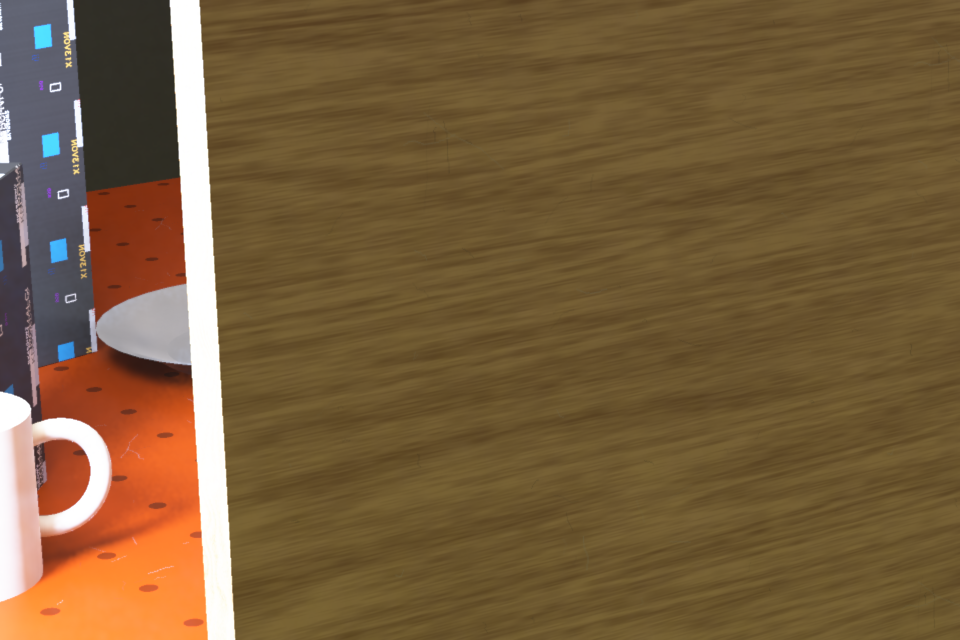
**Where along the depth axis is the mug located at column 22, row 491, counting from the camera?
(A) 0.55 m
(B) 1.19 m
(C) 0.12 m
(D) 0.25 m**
(B)

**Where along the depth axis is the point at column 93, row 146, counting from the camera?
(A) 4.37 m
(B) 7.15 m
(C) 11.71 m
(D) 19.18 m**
(A)

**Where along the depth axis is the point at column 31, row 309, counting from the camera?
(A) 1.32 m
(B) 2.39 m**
(A)

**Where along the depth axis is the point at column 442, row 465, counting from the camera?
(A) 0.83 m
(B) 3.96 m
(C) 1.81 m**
(A)

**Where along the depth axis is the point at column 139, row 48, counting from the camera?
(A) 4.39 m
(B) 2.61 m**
(A)

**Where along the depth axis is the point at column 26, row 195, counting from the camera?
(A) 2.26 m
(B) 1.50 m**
(B)

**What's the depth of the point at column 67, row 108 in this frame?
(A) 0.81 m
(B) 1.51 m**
(B)

